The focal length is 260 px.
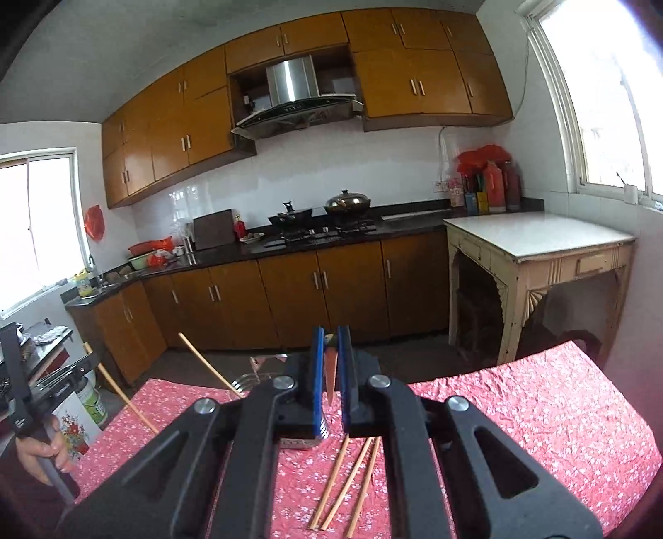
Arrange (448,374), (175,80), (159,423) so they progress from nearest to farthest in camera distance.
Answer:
(159,423) → (448,374) → (175,80)

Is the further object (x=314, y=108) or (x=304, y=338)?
(x=304, y=338)

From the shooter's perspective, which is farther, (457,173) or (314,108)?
(457,173)

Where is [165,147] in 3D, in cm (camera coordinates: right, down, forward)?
(-130.2, -96.5, 152.4)

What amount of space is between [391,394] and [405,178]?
1958mm

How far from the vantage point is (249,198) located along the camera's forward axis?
6.425 feet

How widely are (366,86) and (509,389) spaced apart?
1.675m

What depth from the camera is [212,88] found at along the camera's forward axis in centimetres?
135.7

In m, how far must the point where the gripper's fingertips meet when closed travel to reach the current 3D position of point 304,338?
1.596

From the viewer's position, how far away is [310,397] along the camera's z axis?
0.074 m

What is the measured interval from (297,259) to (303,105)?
957mm

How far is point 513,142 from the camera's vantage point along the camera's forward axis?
53.36 inches

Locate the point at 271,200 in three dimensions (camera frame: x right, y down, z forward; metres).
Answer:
(-0.473, -0.555, 1.948)

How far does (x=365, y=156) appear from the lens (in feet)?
5.830

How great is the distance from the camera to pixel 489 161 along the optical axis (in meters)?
1.392

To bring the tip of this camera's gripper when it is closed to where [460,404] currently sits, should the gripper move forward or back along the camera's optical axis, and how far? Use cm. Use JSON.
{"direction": "back", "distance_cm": 6.6}

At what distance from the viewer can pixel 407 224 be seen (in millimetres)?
1482

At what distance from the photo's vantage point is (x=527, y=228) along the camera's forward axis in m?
0.843

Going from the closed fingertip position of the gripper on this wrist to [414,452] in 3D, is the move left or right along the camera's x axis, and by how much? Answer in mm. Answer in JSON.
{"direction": "right", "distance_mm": 19}

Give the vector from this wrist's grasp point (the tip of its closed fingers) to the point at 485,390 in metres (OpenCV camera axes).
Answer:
(0.312, 0.206, 0.275)

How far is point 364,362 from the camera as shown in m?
0.090

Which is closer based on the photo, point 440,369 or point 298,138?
point 440,369

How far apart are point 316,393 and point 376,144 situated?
1.970 meters

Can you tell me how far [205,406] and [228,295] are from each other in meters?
1.680

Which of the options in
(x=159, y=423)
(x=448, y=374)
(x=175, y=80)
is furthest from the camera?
(x=175, y=80)

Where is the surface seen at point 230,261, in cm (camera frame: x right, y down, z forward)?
(-63.6, -5.5, 153.1)

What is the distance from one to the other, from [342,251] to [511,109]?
162.8 cm
